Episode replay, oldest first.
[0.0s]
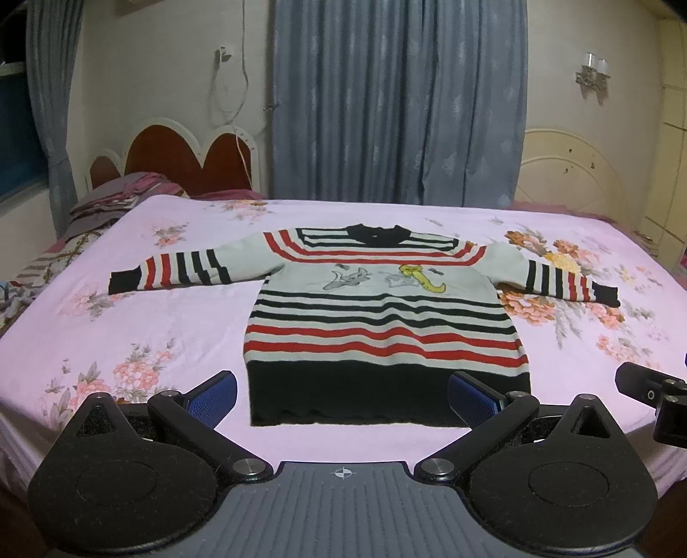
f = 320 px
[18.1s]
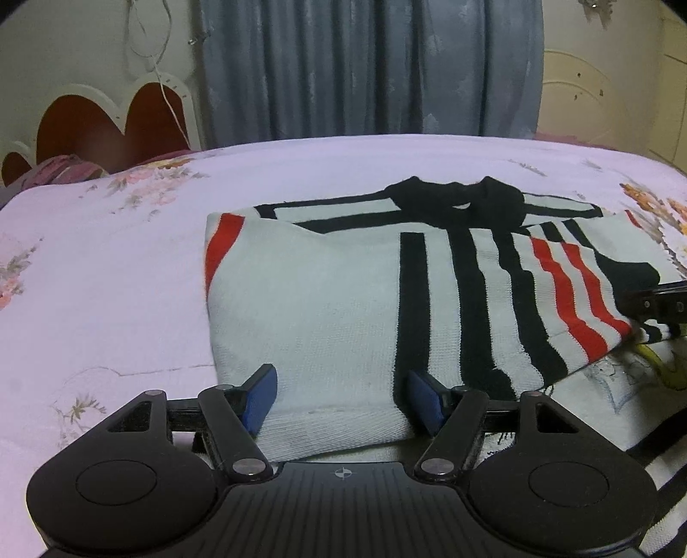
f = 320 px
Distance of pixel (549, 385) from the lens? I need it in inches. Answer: Estimated at 5.4 in.
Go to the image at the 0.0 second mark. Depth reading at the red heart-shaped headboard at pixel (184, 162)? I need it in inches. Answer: 68.7 in, roughly.
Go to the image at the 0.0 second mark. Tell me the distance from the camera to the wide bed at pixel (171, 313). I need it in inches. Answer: It's 18.6 in away.
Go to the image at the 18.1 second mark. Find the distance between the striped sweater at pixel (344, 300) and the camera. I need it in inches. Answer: Approximately 7.0 in.
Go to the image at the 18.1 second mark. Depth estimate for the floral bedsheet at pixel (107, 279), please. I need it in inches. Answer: Close to 7.7 in.
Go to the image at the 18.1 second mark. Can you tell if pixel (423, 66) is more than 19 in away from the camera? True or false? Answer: true
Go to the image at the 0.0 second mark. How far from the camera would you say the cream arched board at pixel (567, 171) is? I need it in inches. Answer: Approximately 69.9 in.
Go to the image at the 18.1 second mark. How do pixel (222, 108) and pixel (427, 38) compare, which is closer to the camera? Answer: Pixel (427, 38) is in front.
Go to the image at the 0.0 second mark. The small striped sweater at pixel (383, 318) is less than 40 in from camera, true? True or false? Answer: true
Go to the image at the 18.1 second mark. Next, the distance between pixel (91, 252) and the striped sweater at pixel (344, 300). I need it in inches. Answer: Close to 9.6 in.
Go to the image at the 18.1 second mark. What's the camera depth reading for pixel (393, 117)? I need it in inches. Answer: I'd estimate 50.1 in.
